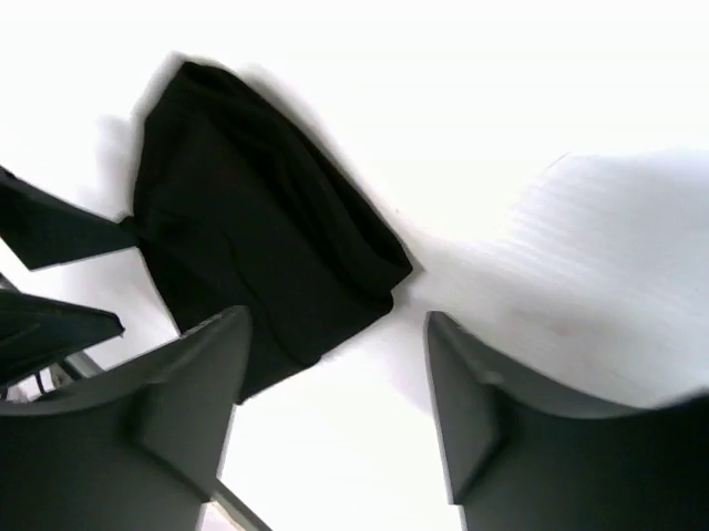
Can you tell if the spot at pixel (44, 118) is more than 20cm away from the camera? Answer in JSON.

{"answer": true}

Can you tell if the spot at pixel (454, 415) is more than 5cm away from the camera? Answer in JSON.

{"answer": true}

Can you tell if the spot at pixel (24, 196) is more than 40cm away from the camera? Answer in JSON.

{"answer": false}

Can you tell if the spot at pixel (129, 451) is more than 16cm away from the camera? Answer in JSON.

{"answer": false}

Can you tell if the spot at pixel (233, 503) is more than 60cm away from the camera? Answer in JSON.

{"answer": false}

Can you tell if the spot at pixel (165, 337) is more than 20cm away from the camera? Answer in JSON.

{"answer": true}

